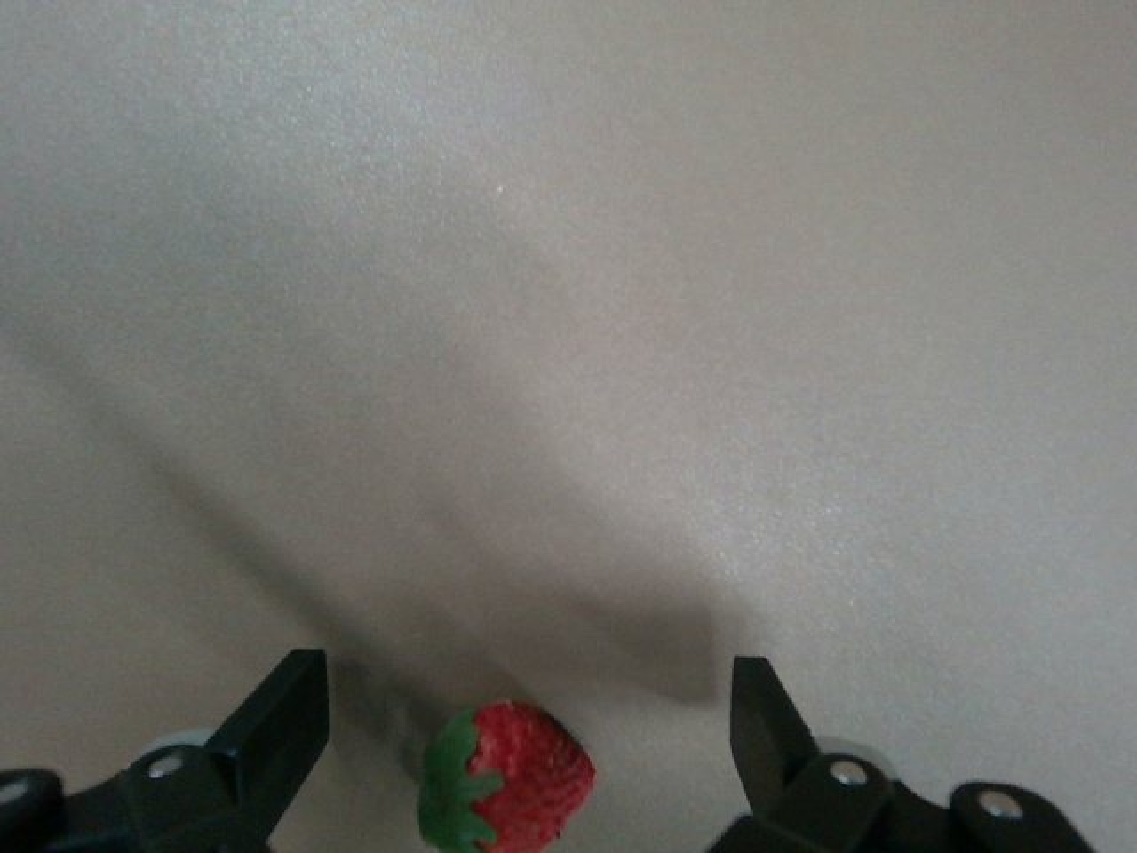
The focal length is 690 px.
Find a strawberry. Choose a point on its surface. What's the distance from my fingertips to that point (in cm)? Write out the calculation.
Where the fingertips would meet: at (530, 694), depth ≈ 16.4 cm
Strawberry: at (507, 777), depth ≈ 13.2 cm
Ahead = object depth - fingertip depth = 13.2 - 16.4 = -3.2 cm
Right of the fingertips ≈ -0.3 cm
Down from the fingertips ≈ 0.4 cm
Total distance = sqrt(ahead^2 + right^2 + down^2) = sqrt((-3.2)^2 + (-0.3)^2 + 0.4^2) = 3.2 cm
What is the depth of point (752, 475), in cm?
15.2
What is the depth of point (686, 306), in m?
0.15
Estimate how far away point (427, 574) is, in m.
0.15
